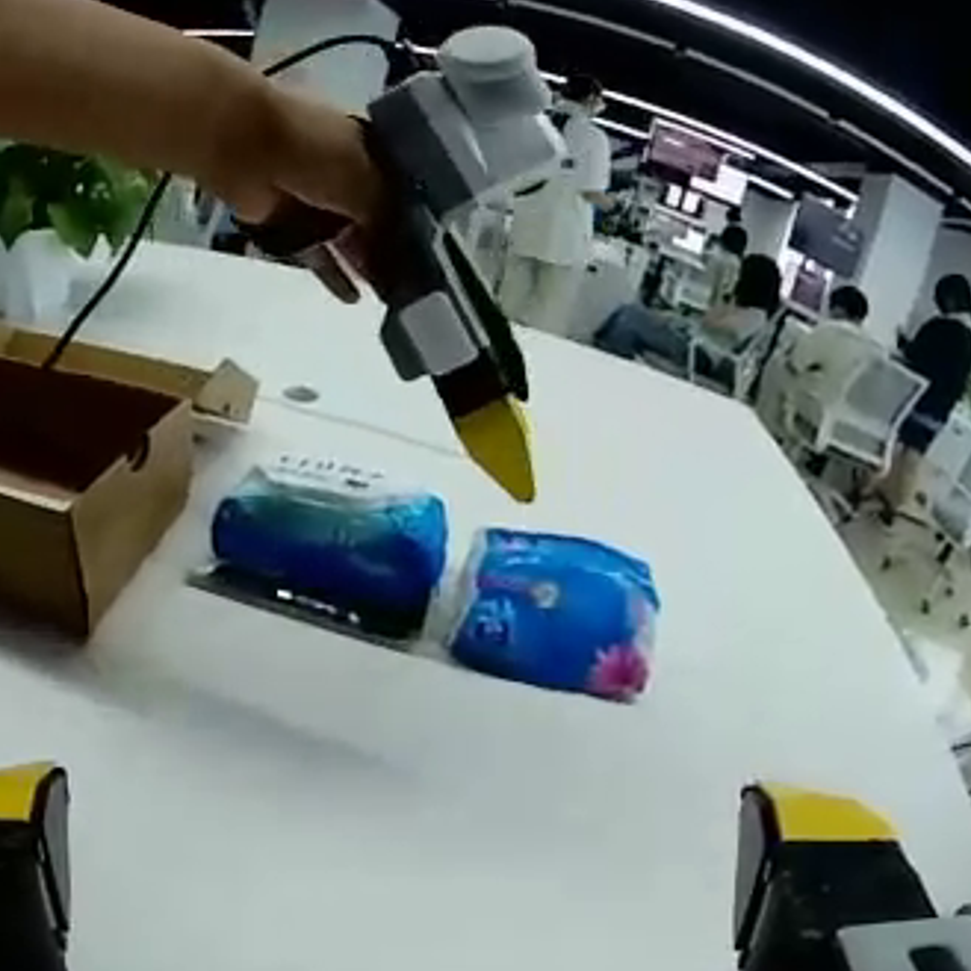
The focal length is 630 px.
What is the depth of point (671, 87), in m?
4.766
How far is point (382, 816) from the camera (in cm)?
27.6
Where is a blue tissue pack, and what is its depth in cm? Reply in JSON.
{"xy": [556, 609], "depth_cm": 37.2}
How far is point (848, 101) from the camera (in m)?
3.483
